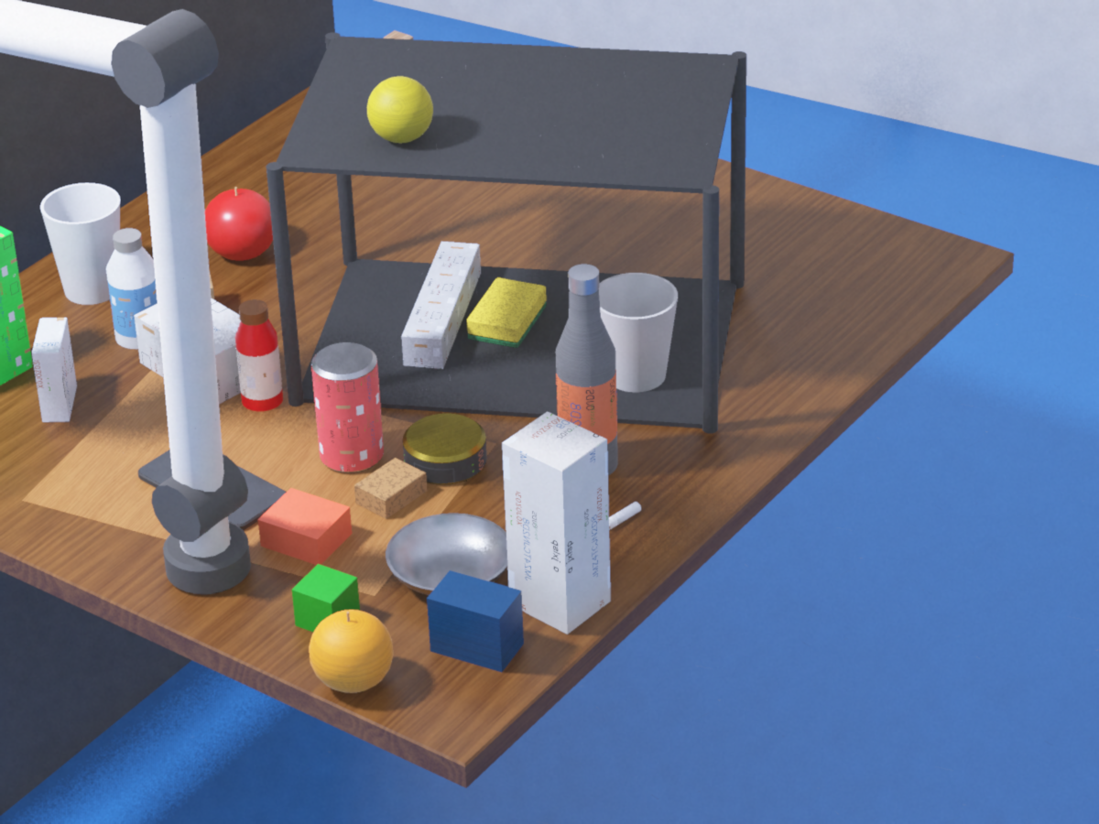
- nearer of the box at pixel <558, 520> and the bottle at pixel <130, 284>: The box.
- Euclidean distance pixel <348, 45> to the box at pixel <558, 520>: 0.70 m.
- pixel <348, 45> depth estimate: 3.18 m.
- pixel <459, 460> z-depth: 2.99 m.
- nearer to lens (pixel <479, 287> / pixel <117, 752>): Pixel <479, 287>.
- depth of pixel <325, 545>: 2.91 m.
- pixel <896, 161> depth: 5.06 m.
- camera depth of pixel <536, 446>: 2.73 m.
